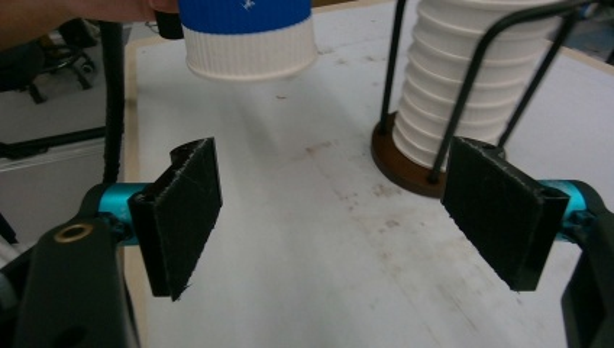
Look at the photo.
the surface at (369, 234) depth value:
21.2 centimeters
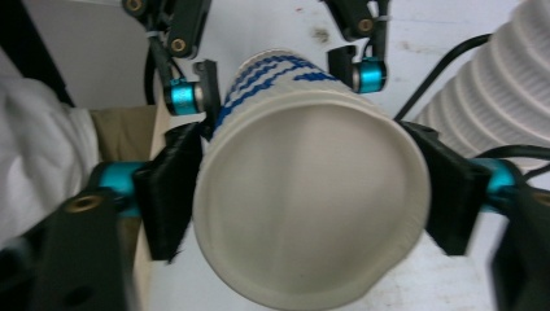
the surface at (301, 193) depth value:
7.6 centimeters
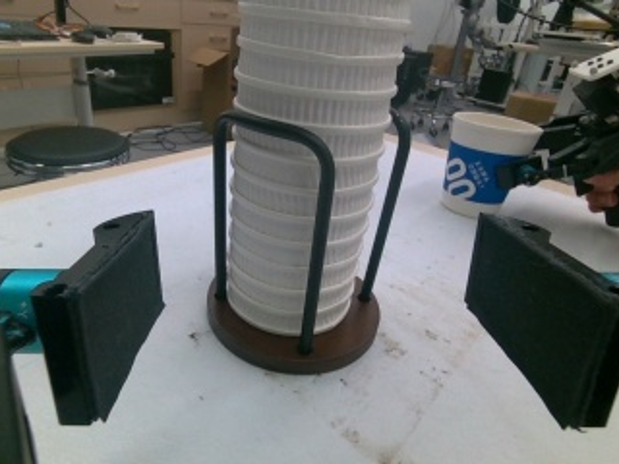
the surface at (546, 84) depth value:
375.3 centimeters
